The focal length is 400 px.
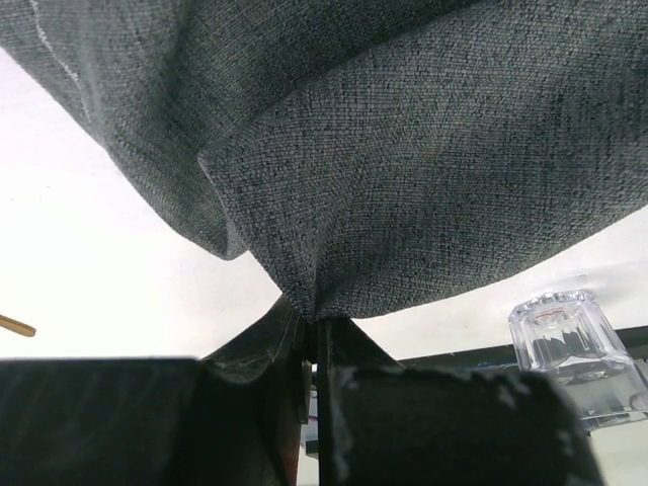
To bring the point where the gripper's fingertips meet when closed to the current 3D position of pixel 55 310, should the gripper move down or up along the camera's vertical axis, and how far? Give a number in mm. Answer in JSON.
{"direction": "down", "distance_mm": 32}

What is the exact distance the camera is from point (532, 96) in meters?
0.127

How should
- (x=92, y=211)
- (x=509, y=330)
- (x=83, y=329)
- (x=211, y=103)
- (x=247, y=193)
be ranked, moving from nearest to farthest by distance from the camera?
(x=247, y=193) → (x=211, y=103) → (x=92, y=211) → (x=83, y=329) → (x=509, y=330)

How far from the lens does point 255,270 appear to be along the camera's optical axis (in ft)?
0.813

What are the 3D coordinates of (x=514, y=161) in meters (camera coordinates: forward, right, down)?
(0.130, 0.061, -0.026)

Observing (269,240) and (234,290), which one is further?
(234,290)

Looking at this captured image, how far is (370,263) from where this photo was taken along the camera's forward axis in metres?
0.130

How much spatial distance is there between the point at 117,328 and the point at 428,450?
32.7 centimetres

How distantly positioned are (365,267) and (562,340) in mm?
247

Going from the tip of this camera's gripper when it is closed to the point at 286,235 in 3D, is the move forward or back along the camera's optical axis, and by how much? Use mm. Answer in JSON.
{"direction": "back", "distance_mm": 31}

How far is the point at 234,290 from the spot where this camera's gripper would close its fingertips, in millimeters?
132

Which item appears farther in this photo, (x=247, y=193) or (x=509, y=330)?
(x=509, y=330)

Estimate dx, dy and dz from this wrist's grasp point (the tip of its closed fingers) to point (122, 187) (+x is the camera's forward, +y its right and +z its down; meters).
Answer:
(0.027, -0.085, -0.039)

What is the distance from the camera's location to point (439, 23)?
0.114 m

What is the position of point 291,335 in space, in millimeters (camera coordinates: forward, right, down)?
(95, -8, 22)

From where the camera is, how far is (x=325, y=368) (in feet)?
0.244

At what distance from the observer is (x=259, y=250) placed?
4.65 inches

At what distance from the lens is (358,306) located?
128 millimetres

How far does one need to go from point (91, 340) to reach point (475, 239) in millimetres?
318

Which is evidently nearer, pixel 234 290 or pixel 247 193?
pixel 247 193

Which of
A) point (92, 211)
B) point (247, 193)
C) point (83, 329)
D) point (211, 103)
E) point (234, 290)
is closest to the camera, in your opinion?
point (247, 193)

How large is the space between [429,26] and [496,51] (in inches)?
0.85

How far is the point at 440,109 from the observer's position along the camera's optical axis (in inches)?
4.87

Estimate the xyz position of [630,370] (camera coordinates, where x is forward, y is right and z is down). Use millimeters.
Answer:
(284, 219, 93)

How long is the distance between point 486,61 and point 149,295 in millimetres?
236

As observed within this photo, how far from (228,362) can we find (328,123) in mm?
71

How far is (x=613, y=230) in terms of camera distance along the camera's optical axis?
240 millimetres
